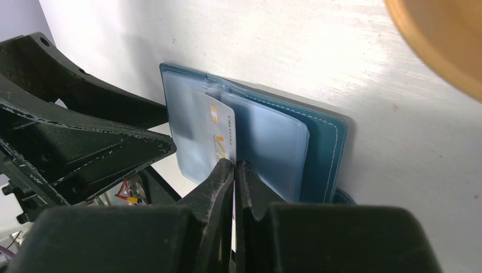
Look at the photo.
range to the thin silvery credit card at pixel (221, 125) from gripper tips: 0.026 metres
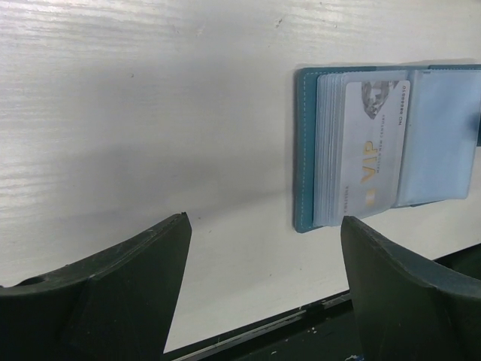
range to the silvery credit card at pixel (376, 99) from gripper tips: 0.105 metres
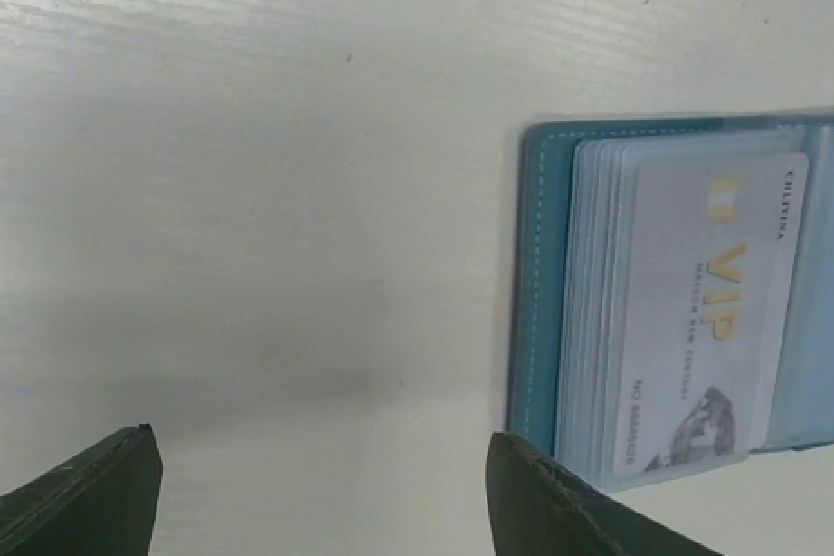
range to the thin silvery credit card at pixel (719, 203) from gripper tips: 0.126 metres
